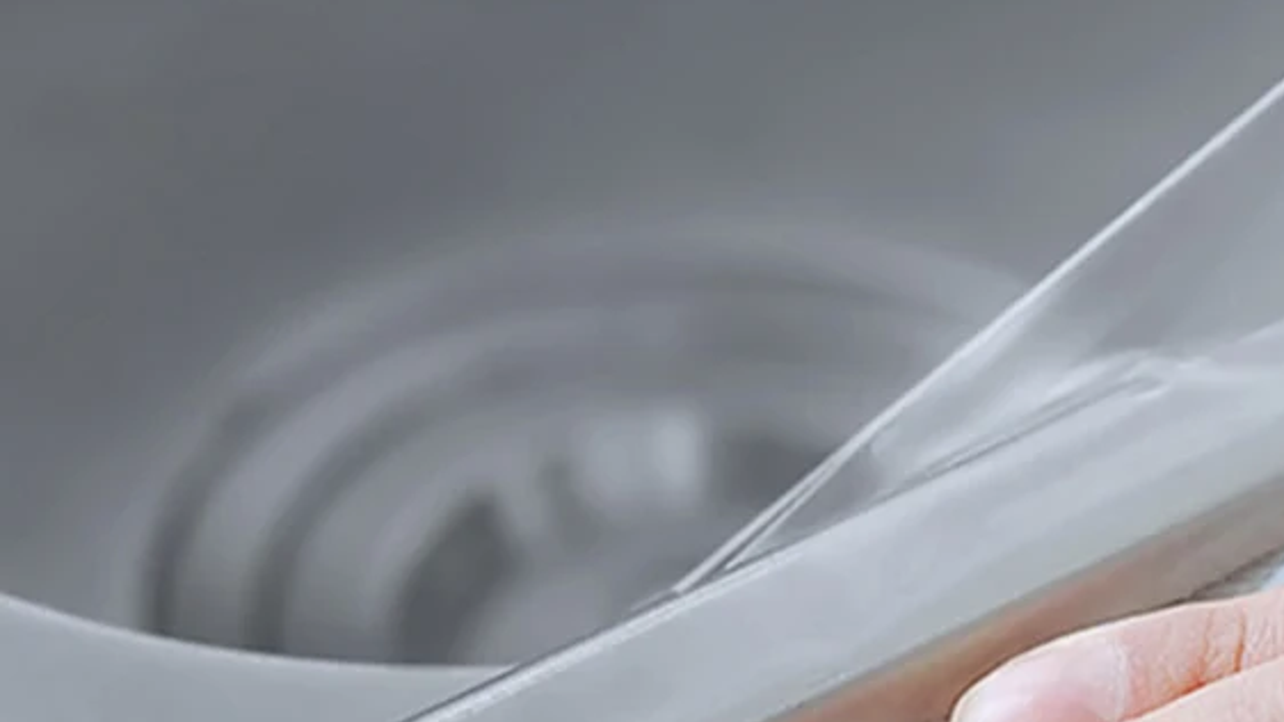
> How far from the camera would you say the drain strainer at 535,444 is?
19.2 in
